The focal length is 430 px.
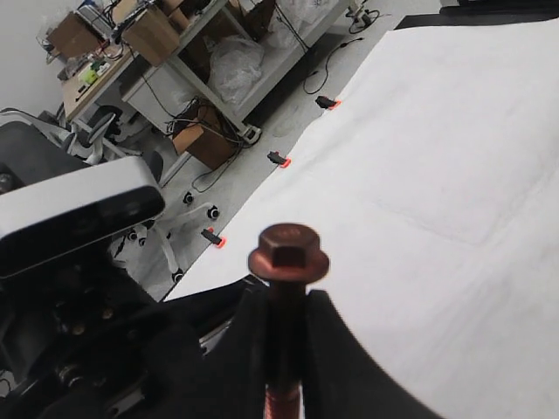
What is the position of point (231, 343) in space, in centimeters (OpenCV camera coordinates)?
(-1.0, 3.1, 8.6)

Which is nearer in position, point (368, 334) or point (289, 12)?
point (368, 334)

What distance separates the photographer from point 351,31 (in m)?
2.52

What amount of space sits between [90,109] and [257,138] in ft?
4.29

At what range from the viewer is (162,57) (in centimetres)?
209.9

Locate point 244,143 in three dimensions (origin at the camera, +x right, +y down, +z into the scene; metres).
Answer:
(-0.229, -0.279, 2.530)

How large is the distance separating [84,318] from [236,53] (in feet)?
8.43

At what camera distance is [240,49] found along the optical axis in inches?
102.83

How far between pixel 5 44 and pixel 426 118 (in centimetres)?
377.2

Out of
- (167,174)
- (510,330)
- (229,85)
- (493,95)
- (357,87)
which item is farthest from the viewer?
(167,174)

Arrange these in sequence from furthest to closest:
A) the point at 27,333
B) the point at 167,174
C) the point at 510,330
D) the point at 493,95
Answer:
1. the point at 167,174
2. the point at 493,95
3. the point at 510,330
4. the point at 27,333

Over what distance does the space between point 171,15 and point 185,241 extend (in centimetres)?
118.2

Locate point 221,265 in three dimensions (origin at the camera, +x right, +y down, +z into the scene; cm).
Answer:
(-9.5, 11.5, 64.8)

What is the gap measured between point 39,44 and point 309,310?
13.311 feet

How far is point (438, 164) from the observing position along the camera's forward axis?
0.50 metres

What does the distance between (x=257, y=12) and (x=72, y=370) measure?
284.4 centimetres

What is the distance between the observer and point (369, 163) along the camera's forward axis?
57.5cm

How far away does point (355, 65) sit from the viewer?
7.380 ft

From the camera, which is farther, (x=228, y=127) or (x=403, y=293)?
(x=228, y=127)

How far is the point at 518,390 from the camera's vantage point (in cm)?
31.3

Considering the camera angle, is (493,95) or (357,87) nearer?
(493,95)

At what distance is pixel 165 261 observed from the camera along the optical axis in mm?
2294

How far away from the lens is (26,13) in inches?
131.07
